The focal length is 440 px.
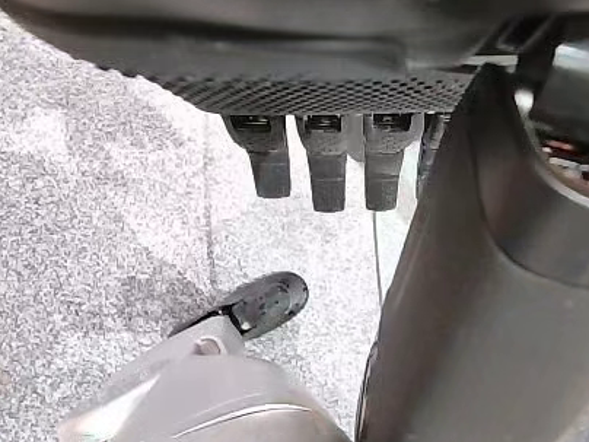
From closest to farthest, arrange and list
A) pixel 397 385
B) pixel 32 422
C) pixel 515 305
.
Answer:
pixel 515 305 < pixel 397 385 < pixel 32 422

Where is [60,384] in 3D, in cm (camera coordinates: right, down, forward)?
(-27.8, 19.8, 56.3)

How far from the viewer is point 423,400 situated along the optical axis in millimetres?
74

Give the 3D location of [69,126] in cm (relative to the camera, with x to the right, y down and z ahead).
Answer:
(-29.5, -12.4, 63.7)

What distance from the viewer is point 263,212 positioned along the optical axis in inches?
25.07

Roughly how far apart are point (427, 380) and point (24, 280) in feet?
2.055

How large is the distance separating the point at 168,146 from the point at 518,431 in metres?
0.626

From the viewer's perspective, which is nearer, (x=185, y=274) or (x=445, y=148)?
(x=445, y=148)

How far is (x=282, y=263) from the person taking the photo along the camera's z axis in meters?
0.623

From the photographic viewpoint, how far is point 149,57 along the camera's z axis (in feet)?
0.217

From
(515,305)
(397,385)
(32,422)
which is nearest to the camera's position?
(515,305)

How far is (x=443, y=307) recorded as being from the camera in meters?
0.063

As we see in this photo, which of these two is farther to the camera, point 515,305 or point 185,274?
point 185,274

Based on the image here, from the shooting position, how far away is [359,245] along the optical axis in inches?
25.14

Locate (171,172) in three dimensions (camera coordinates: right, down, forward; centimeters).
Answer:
(-16.6, -6.4, 63.5)

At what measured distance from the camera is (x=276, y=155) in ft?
0.496

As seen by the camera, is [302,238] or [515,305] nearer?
[515,305]

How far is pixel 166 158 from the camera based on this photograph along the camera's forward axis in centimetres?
63.9

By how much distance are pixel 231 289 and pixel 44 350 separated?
0.745ft

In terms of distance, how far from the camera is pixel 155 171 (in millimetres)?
633

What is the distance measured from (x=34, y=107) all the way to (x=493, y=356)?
70.4 cm

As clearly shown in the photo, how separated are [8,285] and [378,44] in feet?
2.120
